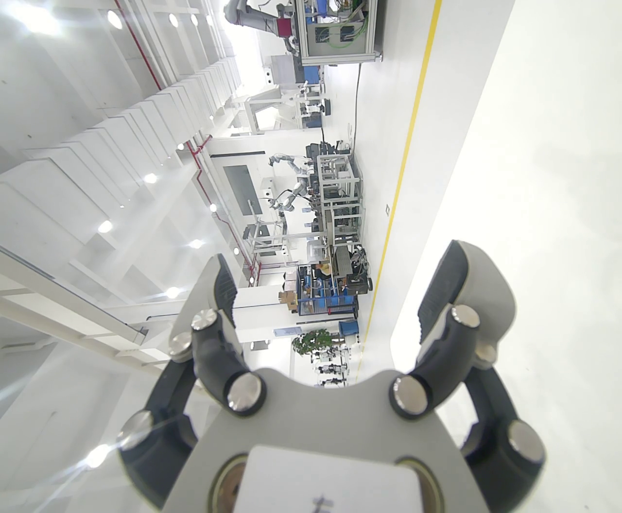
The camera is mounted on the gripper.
Which one is more distant from the lens: the spot at (375, 207) or the spot at (504, 59)? spot at (375, 207)
Give me the depth of the spot at (127, 226). Answer in meters. Just the number. 4.42
What distance separates the spot at (212, 156) from the camera in meters? Just the number. 6.73
